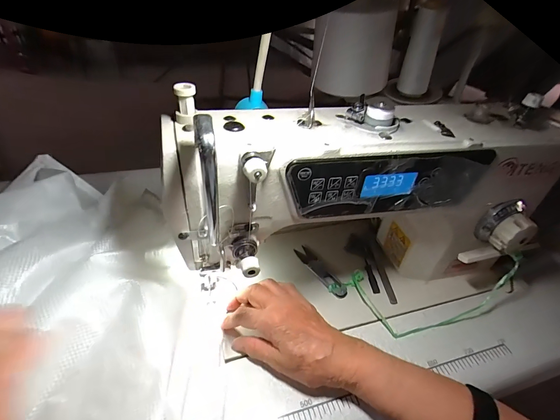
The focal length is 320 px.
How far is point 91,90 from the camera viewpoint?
1.637 meters

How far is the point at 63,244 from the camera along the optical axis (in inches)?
11.76

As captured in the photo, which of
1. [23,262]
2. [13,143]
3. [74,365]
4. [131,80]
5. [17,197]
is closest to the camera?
[74,365]

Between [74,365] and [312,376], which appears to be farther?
[312,376]

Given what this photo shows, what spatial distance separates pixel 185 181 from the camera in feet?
0.808

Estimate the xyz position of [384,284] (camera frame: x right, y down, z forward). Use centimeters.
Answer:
(13.9, 9.9, 41.5)

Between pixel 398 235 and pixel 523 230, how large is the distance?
0.446 ft

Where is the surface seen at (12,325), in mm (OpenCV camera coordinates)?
(-200, 86, 242)

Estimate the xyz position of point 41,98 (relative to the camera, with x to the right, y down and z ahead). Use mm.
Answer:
(-1106, -519, 1518)

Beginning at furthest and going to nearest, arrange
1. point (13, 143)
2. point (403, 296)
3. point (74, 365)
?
point (13, 143) > point (403, 296) > point (74, 365)

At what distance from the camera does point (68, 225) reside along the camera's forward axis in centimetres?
34.1

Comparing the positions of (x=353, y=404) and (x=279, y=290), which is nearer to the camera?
(x=353, y=404)

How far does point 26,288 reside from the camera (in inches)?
10.30

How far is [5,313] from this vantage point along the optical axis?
244mm

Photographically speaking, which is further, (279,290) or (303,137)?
(279,290)

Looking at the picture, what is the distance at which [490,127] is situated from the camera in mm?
327

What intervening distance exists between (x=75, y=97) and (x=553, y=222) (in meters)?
1.895

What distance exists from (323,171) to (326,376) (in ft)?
0.624

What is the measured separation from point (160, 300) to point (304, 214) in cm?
15.3

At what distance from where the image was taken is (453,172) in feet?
0.973

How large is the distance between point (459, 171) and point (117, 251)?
1.101 ft

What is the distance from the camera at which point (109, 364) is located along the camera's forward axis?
0.246m

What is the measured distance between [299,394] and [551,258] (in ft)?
1.339
